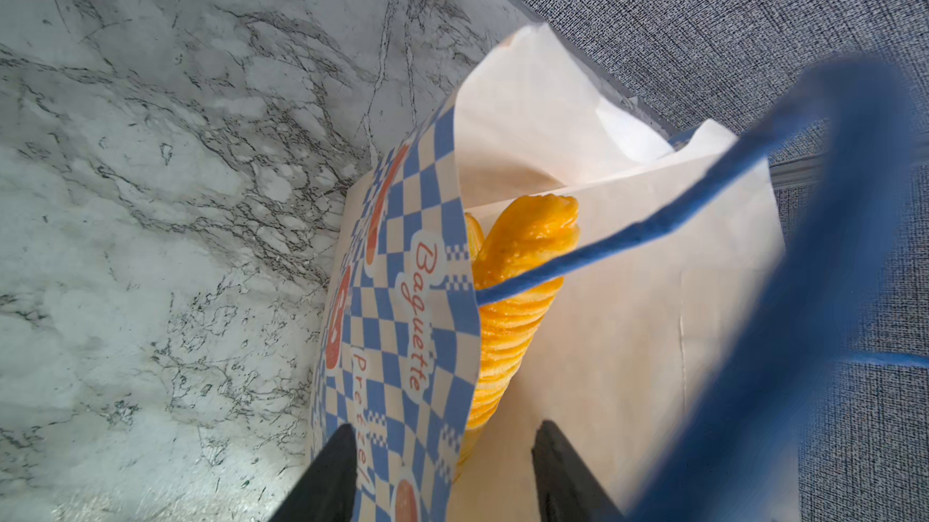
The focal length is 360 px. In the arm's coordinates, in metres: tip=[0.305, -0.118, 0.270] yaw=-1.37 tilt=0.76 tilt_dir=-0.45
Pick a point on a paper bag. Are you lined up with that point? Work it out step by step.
Paper bag: at (606, 360)
Spot straight below the gripper: (438, 444)
Gap right in the picture ≈ 0.165 m
Gap up in the picture ≈ -0.008 m, after correcting for the viewing angle (in raw pixels, the point is above the landing spot)
Picture right, in the arm's axes = (cos(yaw), sin(yaw)) = (cos(-1.37), sin(-1.37)) = (0.199, -0.980)
Picture up, in the arm's axes = (-sin(yaw), cos(yaw)) = (0.980, 0.199)
Move = gap right × picture right + gap up × picture up = 0.165 × (0.199, -0.980) + (-0.008) × (0.980, 0.199) = (0.025, -0.163) m
Goal = tip + move = (0.305, -0.118) + (0.025, -0.163) = (0.330, -0.281) m
Distance to move = √(0.025² + (-0.163)²) = 0.165 m
Lined up (within 0.02 m)? 0.165 ≥ 0.02, so no
